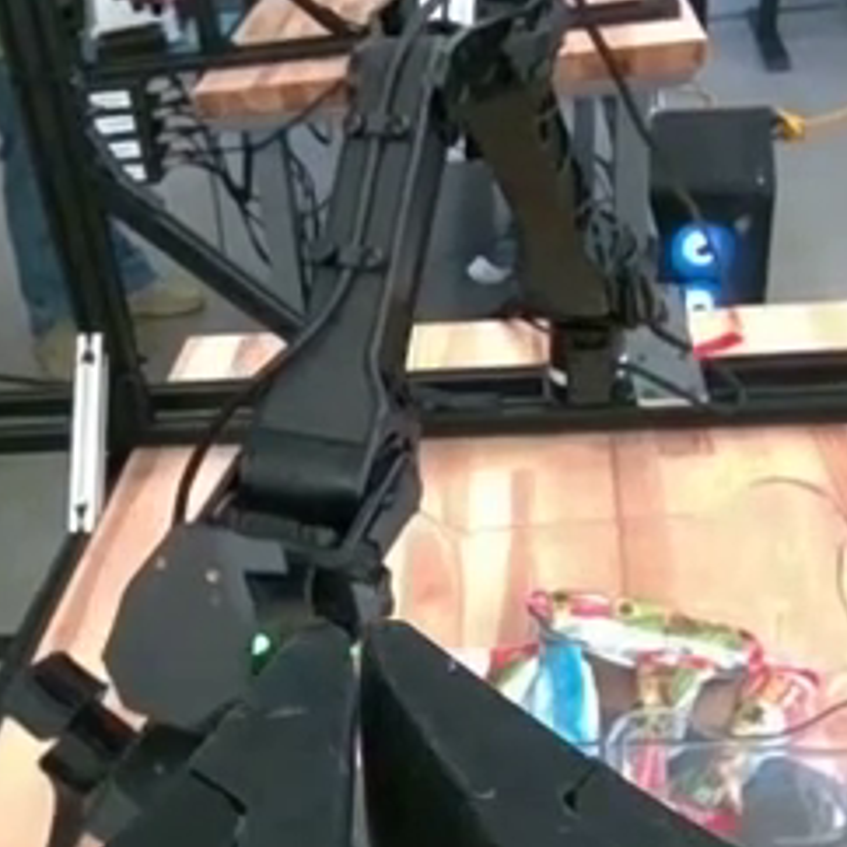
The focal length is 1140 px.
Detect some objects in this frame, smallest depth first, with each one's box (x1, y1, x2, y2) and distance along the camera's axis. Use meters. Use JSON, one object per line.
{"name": "colorful snack wrapper", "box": [528, 592, 763, 668], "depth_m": 0.632}
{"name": "black computer speaker", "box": [648, 108, 777, 308], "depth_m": 2.083}

